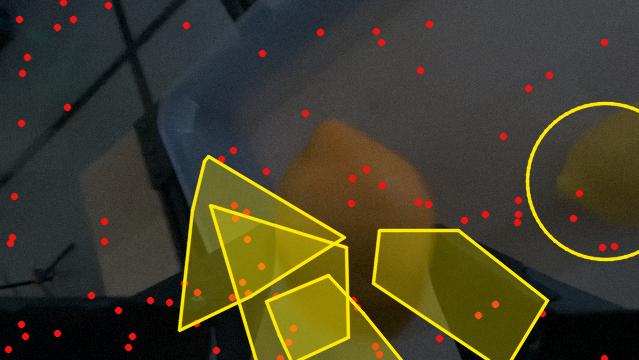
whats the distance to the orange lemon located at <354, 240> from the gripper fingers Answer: ~2.5cm
